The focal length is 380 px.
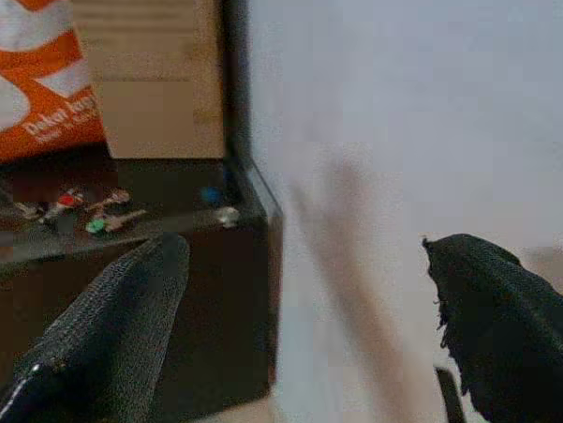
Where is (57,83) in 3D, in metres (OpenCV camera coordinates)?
(-0.329, -0.188, 0.558)

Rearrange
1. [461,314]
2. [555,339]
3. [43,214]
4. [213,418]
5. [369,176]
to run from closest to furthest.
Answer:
[555,339]
[461,314]
[369,176]
[43,214]
[213,418]

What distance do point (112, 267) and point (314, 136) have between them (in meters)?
0.32

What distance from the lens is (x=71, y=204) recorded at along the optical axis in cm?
51.7

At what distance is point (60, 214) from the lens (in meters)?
0.50

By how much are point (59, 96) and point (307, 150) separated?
0.41 meters

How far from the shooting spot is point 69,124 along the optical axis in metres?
0.60

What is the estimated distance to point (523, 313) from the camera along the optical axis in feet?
0.22

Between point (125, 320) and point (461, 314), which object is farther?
point (461, 314)

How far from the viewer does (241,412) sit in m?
0.83

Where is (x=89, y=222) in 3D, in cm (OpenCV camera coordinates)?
(-24.3, 1.4, 47.9)

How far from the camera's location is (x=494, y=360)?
0.246 ft

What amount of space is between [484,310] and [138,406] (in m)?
0.07

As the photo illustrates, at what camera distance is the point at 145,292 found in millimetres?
73

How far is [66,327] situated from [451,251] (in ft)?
0.27

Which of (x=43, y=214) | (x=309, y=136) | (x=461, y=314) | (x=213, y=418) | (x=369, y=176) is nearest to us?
(x=461, y=314)

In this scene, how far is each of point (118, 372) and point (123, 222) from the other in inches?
17.87

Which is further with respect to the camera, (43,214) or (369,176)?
(43,214)

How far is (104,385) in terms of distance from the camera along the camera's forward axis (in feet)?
0.20

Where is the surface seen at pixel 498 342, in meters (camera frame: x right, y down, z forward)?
(0.042, 0.026, 0.073)

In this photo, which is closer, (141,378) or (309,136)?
(141,378)

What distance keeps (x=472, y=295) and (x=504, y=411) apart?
0.073 ft

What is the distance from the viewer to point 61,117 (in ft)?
1.93
